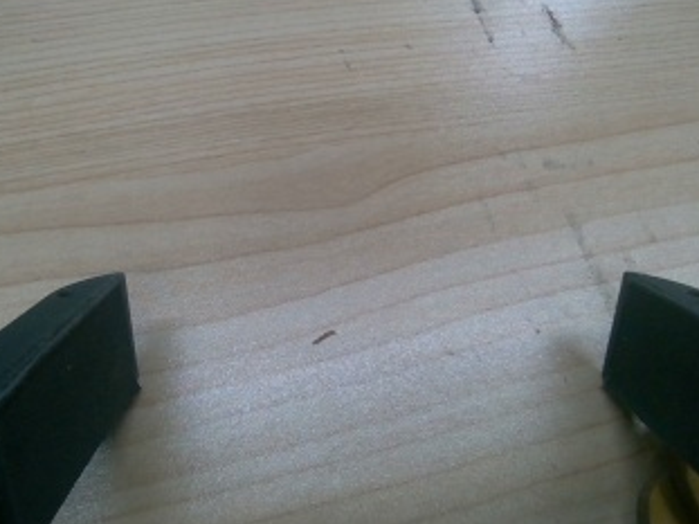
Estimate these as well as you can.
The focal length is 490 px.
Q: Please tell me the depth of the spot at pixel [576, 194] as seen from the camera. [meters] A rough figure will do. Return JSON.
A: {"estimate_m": 0.12}
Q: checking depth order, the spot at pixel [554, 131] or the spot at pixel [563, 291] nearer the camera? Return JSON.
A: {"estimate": "spot at pixel [563, 291]"}
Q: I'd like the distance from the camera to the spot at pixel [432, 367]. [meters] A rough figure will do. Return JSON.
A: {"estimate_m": 0.10}
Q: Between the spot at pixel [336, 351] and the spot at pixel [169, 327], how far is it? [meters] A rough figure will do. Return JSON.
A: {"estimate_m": 0.04}
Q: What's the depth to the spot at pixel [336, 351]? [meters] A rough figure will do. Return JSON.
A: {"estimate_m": 0.10}
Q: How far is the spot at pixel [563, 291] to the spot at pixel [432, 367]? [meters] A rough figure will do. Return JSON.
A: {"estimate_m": 0.03}
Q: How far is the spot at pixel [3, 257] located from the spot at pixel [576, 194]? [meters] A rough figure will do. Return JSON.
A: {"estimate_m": 0.13}
